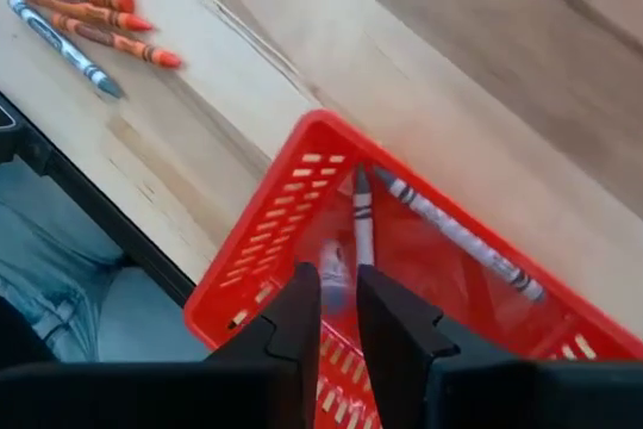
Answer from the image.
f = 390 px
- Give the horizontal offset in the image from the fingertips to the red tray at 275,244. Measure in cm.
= left 2.6
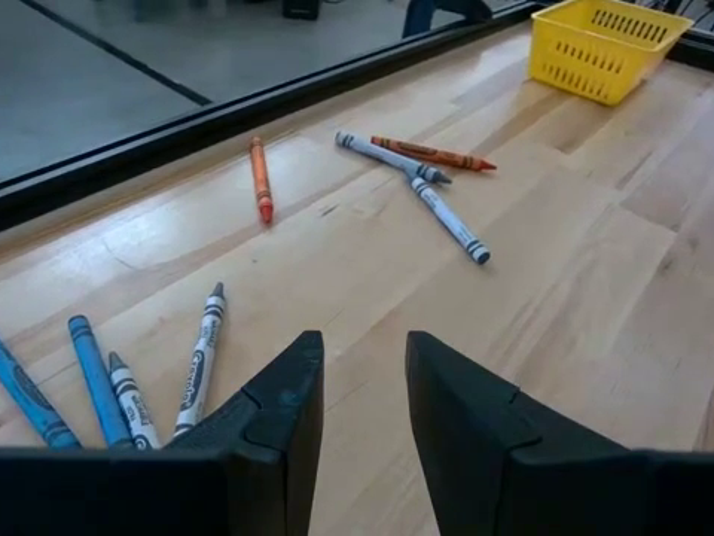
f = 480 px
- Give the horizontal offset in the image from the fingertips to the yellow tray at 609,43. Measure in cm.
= right 23.6
